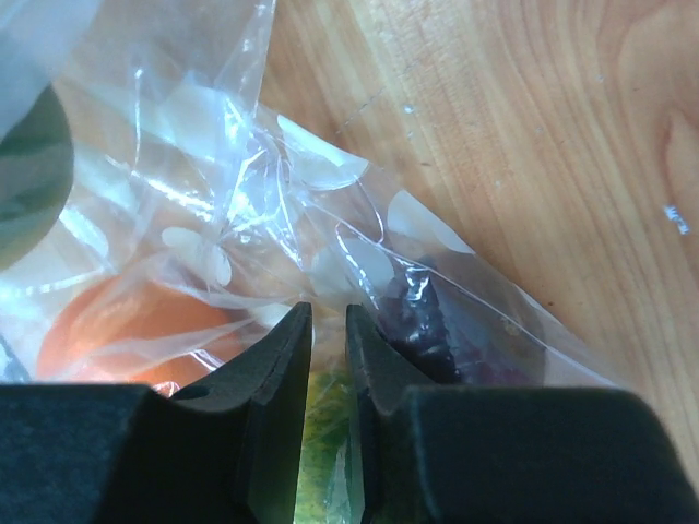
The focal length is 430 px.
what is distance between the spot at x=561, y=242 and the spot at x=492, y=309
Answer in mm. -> 29 millimeters
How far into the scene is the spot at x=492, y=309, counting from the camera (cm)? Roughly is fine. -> 13 centimeters
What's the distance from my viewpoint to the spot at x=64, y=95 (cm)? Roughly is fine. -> 17 centimeters
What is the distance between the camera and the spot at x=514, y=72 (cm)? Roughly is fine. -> 11 centimeters
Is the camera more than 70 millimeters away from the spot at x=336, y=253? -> yes
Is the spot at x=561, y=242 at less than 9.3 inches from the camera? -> yes
